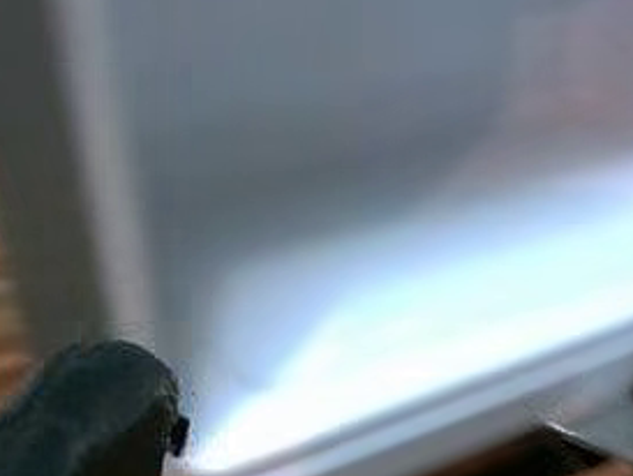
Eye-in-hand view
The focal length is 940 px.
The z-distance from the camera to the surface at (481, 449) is 0.32 meters.
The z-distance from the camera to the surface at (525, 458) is 0.35 meters.
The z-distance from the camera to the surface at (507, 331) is 0.35 meters.
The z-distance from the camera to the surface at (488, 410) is 0.32 meters.
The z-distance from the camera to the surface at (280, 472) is 0.28 meters.
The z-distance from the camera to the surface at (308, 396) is 0.31 meters.
